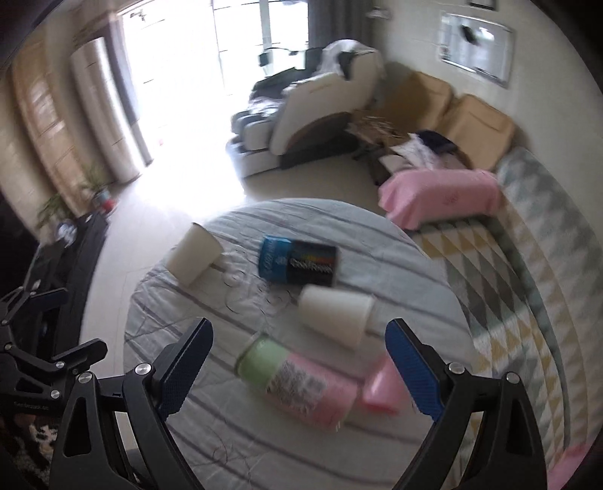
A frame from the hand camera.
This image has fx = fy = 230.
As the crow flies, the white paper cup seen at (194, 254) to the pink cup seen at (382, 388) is 0.312 m.
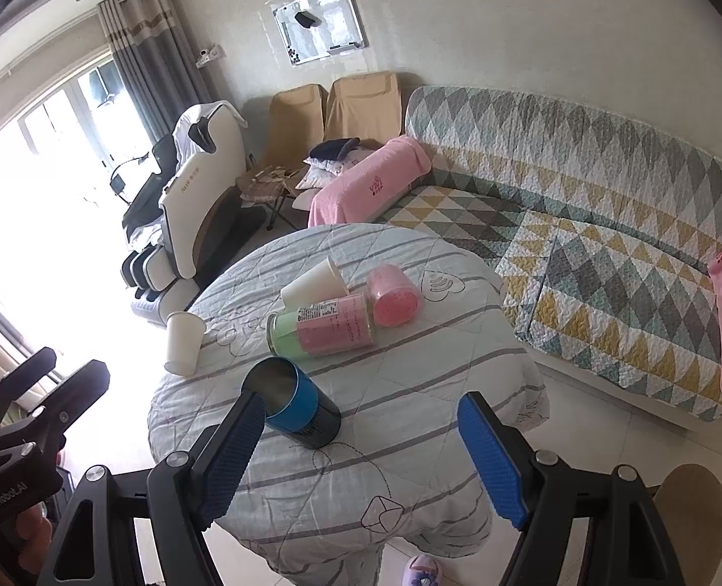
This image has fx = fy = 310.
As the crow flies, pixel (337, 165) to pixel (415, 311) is 1.237 m.
